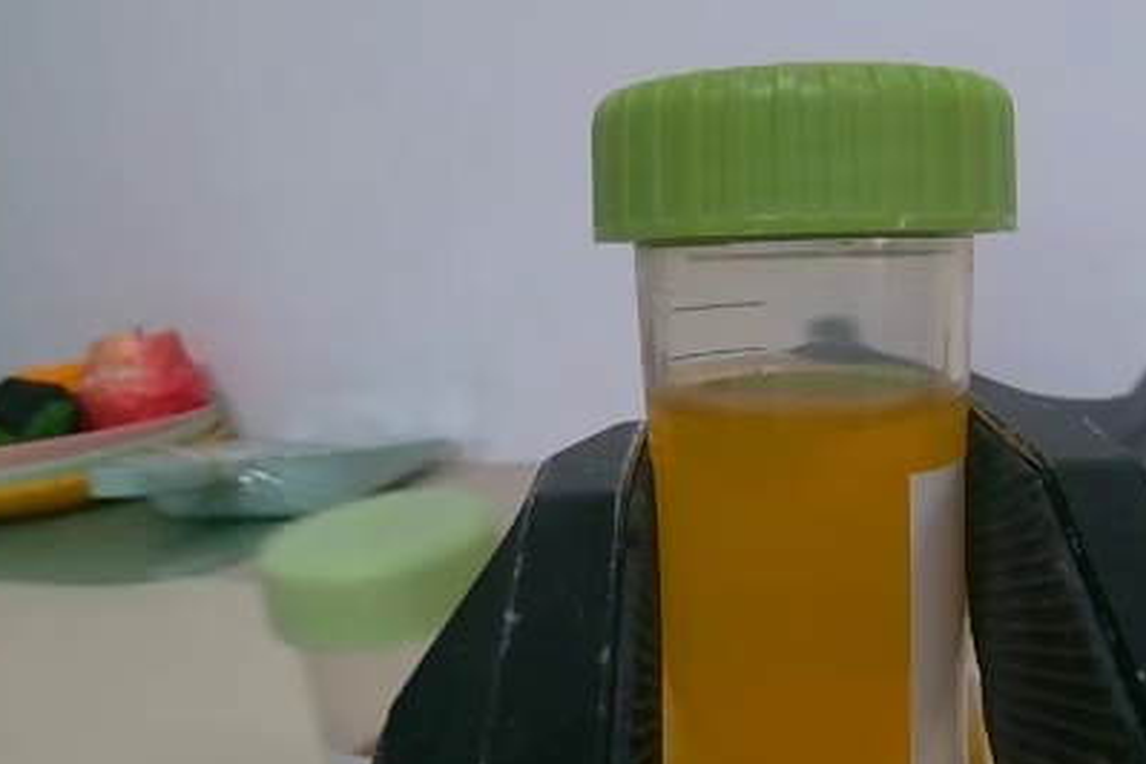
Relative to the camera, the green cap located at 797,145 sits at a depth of 3.1 inches.
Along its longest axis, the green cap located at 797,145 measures 1.2 inches.
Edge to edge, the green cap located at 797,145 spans 0.5 inches.
